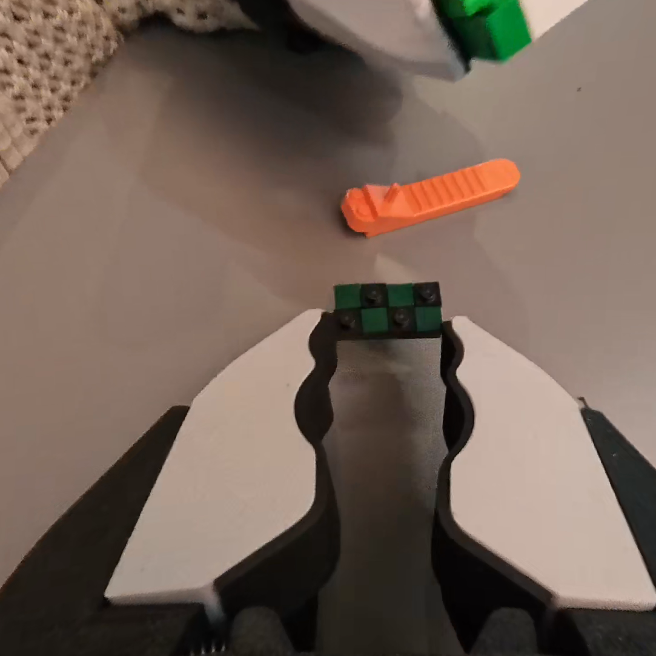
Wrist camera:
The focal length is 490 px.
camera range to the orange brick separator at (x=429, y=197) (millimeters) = 192
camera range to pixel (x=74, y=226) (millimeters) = 211
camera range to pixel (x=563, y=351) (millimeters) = 164
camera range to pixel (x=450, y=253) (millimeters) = 187
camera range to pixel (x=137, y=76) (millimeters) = 250
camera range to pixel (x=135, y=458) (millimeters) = 85
